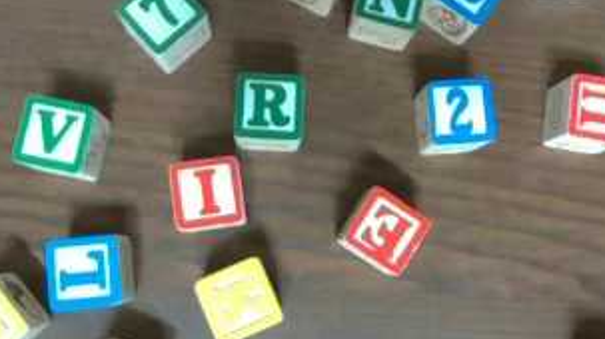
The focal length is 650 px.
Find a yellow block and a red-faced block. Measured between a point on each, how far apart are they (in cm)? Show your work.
Yellow block: at (236, 292), depth: about 27.9 cm
Red-faced block: at (386, 230), depth: about 28.7 cm
Difference across the image: about 7.0 cm
Depth difference = 28.7 - 27.9 = 0.8 cm
Total distance = sqrt(difference across the image^2 + depth difference^2) = sqrt(7.0^2 + 0.8^2) = 7.0 cm
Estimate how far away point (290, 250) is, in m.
0.312
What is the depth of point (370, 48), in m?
0.324
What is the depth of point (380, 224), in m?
0.287
